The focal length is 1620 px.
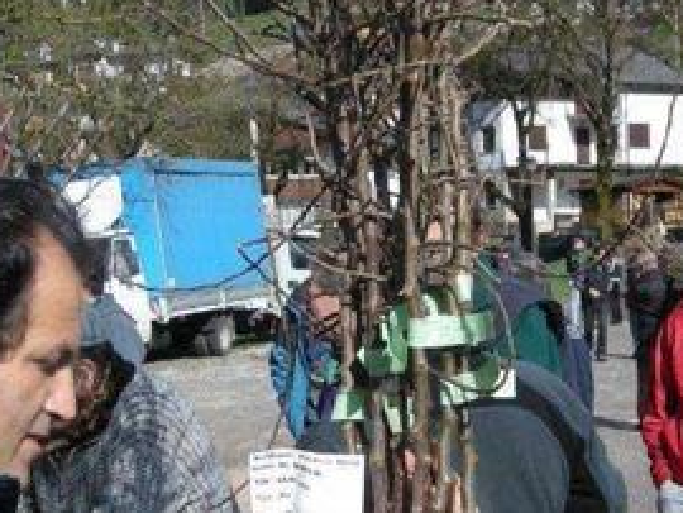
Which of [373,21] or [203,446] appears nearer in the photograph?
[373,21]

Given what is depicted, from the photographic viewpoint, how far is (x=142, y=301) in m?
24.0

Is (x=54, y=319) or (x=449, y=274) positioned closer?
(x=54, y=319)

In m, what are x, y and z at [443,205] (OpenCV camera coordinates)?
(0.17, -0.09, 2.76)

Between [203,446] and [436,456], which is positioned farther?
[203,446]

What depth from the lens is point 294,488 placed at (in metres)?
2.68

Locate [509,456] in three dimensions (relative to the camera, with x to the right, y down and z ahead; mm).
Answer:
(373, 443, 3561)

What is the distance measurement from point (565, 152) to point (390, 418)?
6207cm

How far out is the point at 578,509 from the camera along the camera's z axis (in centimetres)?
409

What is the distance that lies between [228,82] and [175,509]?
16316mm

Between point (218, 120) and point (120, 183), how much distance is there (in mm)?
7987

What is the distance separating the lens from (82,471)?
4.18 meters

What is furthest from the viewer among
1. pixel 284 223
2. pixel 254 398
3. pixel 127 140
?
pixel 127 140

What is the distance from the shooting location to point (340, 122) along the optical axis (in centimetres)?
274

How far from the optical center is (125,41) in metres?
23.7

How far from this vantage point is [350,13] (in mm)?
2693

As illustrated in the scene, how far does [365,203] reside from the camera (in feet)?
8.87

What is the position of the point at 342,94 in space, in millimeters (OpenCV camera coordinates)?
(3, -270, 2742)

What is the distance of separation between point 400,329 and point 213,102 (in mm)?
24323

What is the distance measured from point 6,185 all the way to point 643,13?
2.91 m

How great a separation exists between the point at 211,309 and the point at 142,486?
73.8 feet

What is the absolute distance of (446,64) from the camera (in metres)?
2.71

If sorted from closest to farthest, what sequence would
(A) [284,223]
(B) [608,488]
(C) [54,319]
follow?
(C) [54,319]
(A) [284,223]
(B) [608,488]
